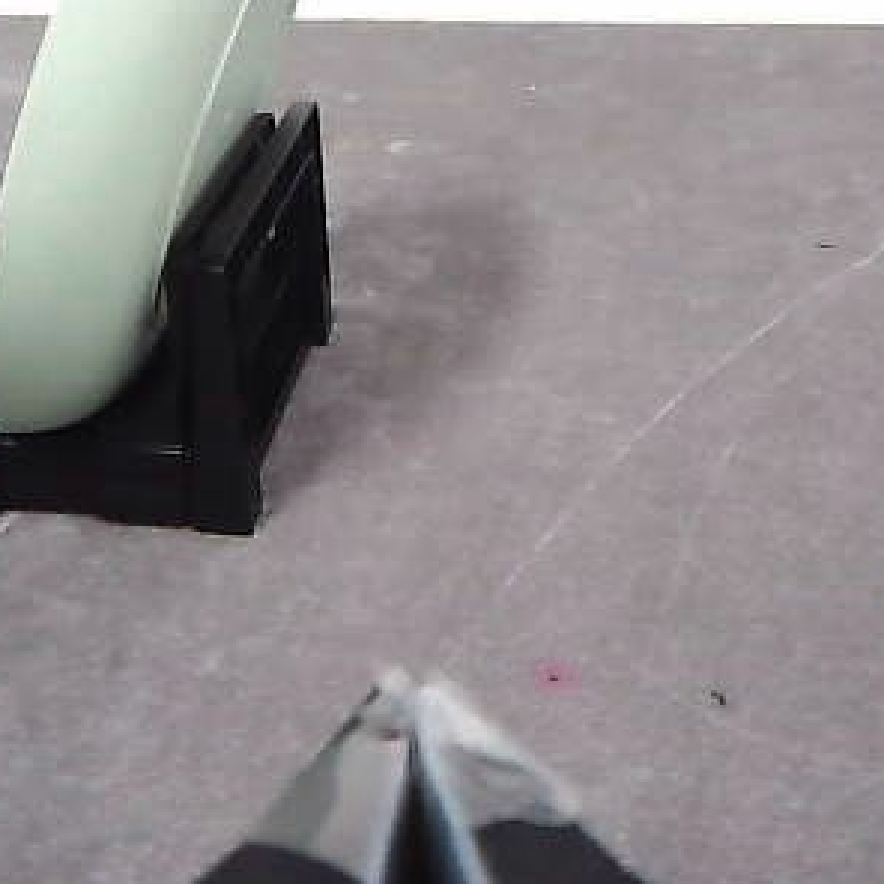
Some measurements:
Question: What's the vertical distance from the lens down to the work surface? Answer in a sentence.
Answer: It's 214 mm up.

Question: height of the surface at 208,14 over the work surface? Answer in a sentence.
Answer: Its height is 134 mm.

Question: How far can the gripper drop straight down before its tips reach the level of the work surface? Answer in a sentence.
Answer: I'd estimate 118 mm.

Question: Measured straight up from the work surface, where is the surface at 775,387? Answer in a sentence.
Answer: It's 0 mm up.

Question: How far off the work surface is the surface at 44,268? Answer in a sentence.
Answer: Its height is 89 mm.

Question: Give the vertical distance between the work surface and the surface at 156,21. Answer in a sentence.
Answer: It's 136 mm up.

